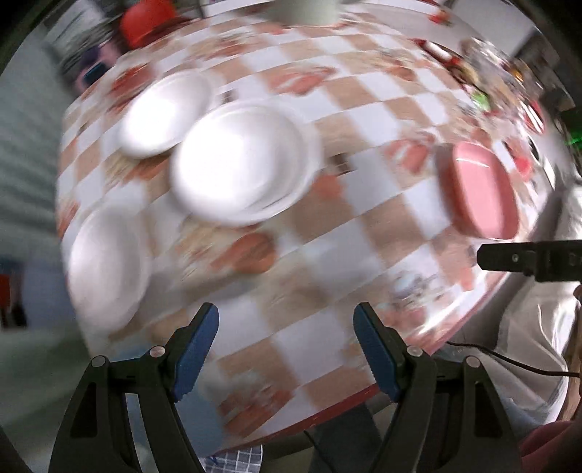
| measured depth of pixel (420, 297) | 0.205 m |
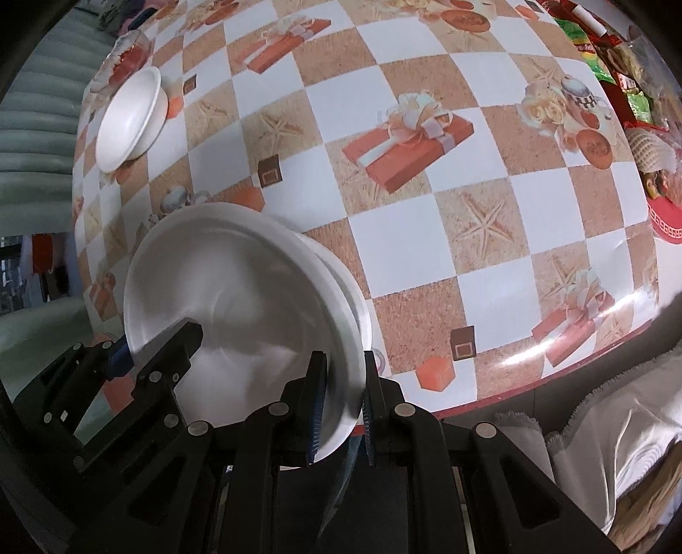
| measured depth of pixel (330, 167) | 0.180 m |
